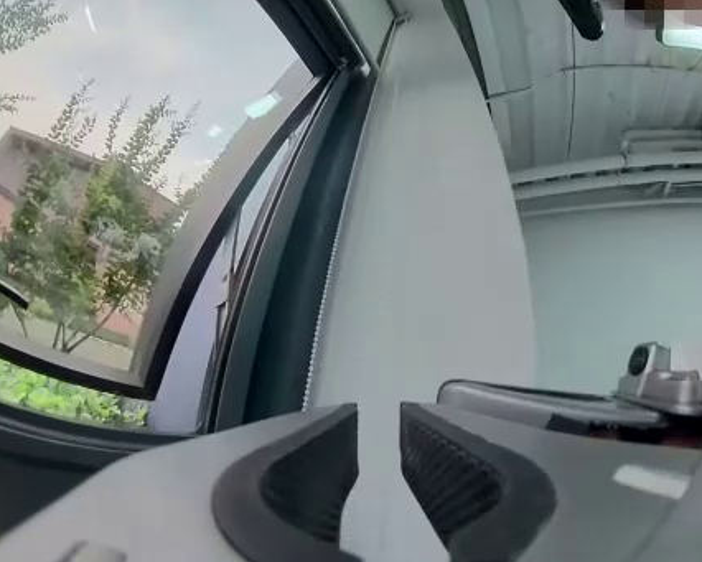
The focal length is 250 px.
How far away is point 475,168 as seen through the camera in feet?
0.865

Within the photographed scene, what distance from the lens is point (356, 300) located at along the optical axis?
28.3 cm

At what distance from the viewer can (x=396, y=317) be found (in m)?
0.246

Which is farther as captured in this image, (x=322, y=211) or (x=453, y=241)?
(x=322, y=211)

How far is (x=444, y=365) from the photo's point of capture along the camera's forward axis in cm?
20.1

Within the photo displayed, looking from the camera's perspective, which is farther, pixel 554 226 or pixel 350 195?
pixel 554 226

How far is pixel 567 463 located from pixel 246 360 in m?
0.270

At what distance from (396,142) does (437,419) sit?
40.1cm

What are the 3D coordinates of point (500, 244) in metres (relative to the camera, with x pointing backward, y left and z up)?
(-0.212, -0.143, 0.036)

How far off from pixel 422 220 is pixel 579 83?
6.152 feet

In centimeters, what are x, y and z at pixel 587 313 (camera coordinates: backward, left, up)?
(-120.6, -155.0, -22.1)

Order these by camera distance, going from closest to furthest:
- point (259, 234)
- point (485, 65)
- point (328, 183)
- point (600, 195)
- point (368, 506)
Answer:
point (368, 506)
point (259, 234)
point (328, 183)
point (485, 65)
point (600, 195)

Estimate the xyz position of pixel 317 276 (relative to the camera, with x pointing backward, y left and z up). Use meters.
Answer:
(-0.308, 0.042, 0.006)

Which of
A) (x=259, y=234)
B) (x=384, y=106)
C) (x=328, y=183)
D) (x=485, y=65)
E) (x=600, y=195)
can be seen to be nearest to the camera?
(x=259, y=234)

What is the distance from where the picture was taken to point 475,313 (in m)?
0.202

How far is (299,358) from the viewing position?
268mm

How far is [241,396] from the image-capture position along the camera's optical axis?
0.240 m

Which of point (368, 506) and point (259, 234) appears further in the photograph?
point (259, 234)

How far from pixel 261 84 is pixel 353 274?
0.467m

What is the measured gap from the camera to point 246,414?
24.2cm

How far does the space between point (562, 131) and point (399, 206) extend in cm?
199.5

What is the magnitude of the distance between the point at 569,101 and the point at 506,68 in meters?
0.513

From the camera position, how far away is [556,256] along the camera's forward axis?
145.4 centimetres
